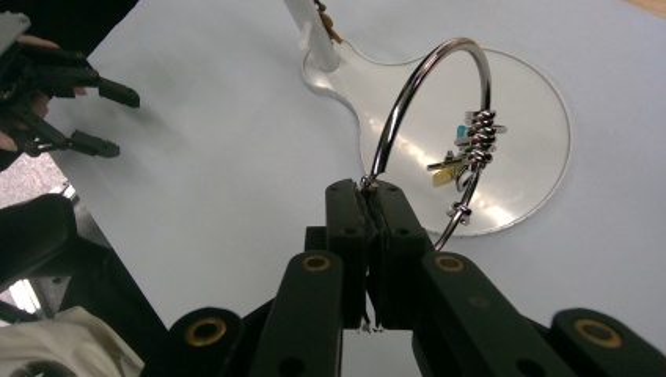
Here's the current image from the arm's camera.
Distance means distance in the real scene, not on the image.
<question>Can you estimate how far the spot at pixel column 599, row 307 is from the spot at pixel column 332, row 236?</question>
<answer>about 0.27 m</answer>
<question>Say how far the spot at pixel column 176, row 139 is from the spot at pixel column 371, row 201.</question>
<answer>about 0.34 m</answer>
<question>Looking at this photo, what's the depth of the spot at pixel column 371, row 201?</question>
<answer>about 0.11 m</answer>
